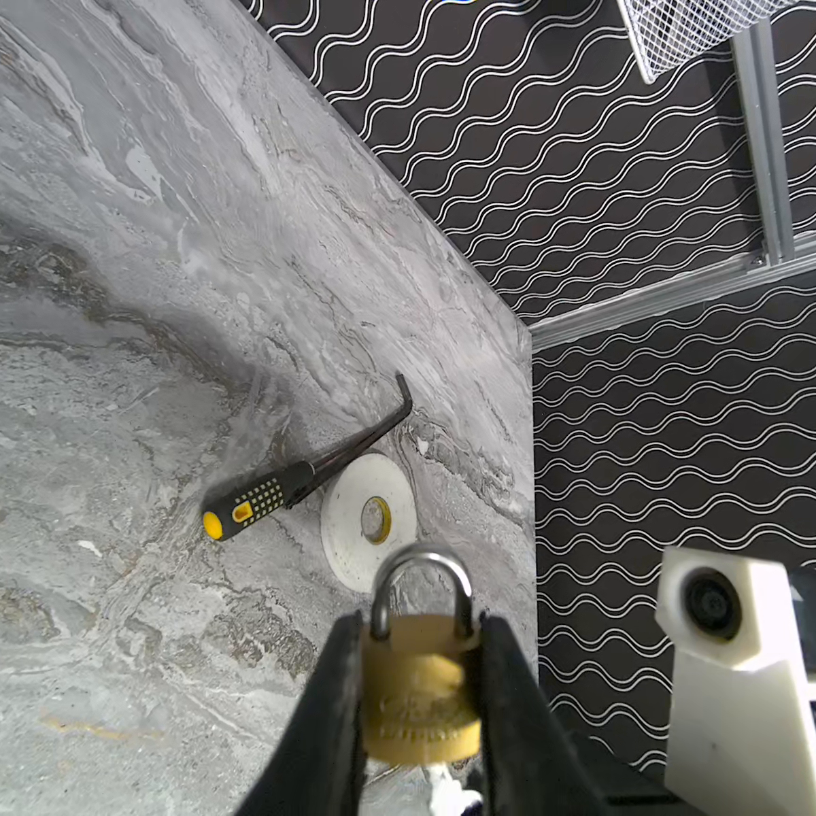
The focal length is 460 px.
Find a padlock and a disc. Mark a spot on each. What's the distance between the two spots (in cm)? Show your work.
Padlock: pixel (420, 699), depth ~ 7.3 cm
Disc: pixel (349, 522), depth ~ 41.1 cm
Difference across the image ~ 9.8 cm
Depth difference = 41.1 - 7.3 = 33.8 cm
Distance = sqrt(difference across the image**2 + depth difference**2) = sqrt(9.8**2 + 33.8**2) = 35.2 cm
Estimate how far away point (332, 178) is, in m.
0.504
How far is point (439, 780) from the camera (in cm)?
6.2
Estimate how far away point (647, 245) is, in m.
0.718
